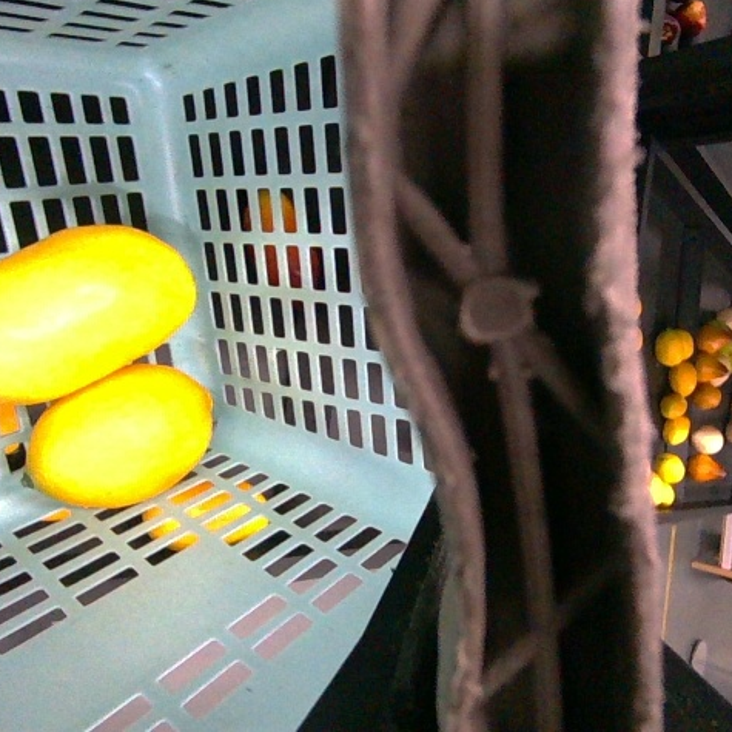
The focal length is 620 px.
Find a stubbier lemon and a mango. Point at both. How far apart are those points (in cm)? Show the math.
Stubbier lemon: pixel (120, 435), depth ≈ 27.3 cm
Mango: pixel (60, 313), depth ≈ 23.7 cm
Difference across the image ≈ 5.1 cm
Depth difference = 27.3 - 23.7 = 3.6 cm
Distance = √(difference across the image² + depth difference²) = √(5.1² + 3.6²) = 6.2 cm
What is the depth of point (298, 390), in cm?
31.6
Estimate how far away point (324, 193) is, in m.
0.268
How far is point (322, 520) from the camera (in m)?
0.285
